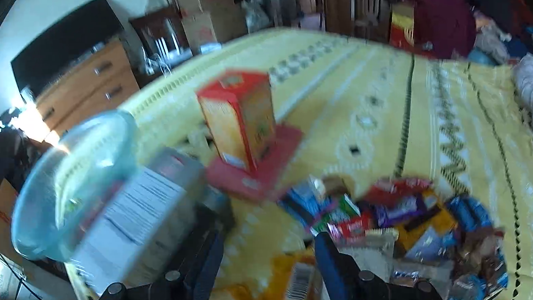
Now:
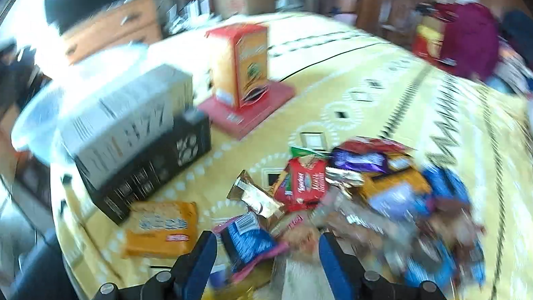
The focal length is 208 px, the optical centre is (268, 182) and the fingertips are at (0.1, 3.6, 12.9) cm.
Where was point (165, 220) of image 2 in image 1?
out of view
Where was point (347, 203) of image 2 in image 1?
[391, 260]
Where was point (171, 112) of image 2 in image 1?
[191, 209]
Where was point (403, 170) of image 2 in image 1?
[430, 210]
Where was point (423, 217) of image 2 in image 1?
[453, 248]
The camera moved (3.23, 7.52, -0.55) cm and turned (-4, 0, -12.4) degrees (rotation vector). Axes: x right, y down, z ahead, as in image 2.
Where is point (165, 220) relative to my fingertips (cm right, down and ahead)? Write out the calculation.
Match in image 1: out of view, so can't triangulate
Estimated depth ≈ 21.1 cm
Right of the camera ≈ -11.7 cm
Down from the camera ≈ 4.3 cm
Offset = (right, down, depth) - fingertips = (-11.7, 4.3, 21.1) - (0.1, 3.6, 12.9) = (-11.8, 0.7, 8.2) cm
Would the fingertips close on that exact spot? no
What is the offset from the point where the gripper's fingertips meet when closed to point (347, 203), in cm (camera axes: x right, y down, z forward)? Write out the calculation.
Match in image 1: (391, 260)
Lens distortion: too large to triangulate
Estimated depth ≈ 19.2 cm
Right of the camera ≈ 7.7 cm
Down from the camera ≈ 2.1 cm
Offset = (right, down, depth) - fingertips = (7.7, 2.1, 19.2) - (0.1, 3.6, 12.9) = (7.6, -1.5, 6.3) cm
Would the fingertips close on that exact spot? no
